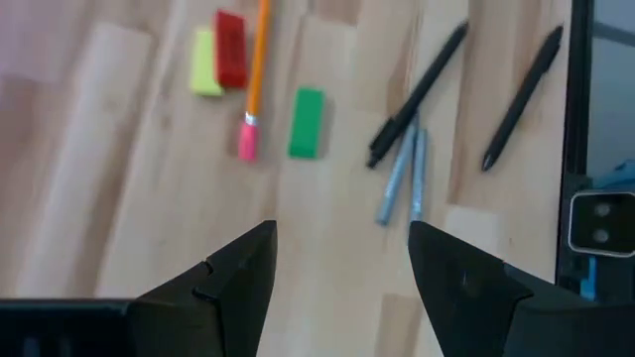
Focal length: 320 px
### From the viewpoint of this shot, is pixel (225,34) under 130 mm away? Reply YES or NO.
NO

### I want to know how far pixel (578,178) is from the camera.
252 mm

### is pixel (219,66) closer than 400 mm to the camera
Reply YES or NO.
YES

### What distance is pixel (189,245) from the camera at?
208 mm

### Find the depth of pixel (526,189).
247 mm

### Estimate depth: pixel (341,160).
229 mm

